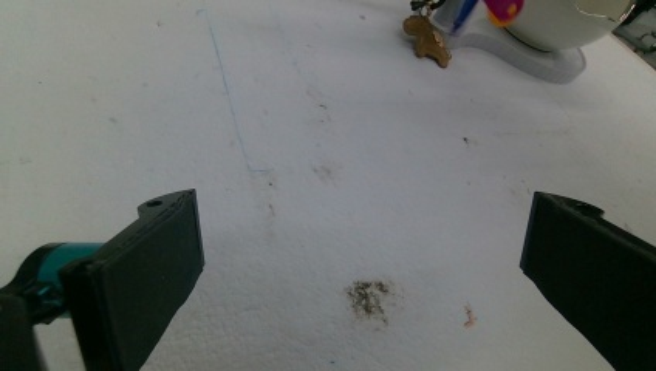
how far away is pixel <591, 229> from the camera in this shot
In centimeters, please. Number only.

7.1

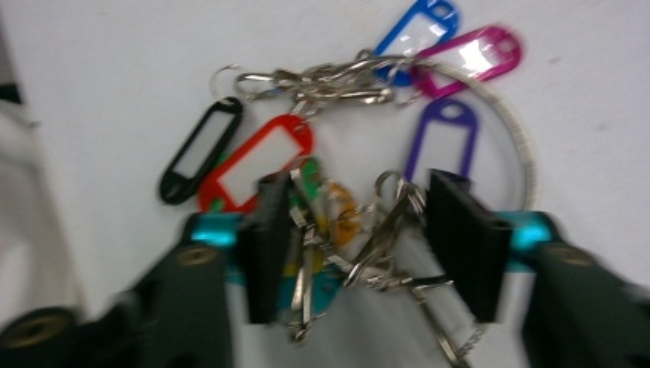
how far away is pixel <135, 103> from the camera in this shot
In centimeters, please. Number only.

14.0

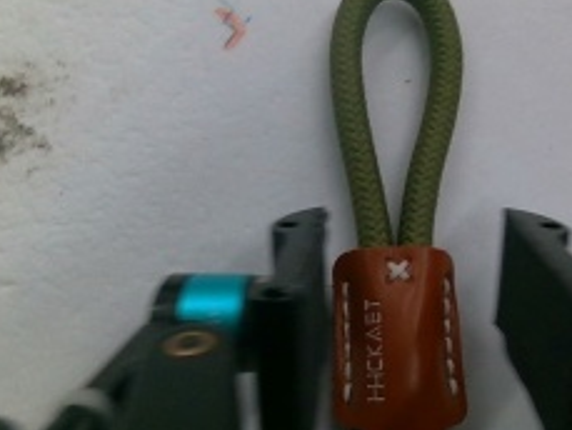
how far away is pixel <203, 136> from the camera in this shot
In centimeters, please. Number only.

12.3

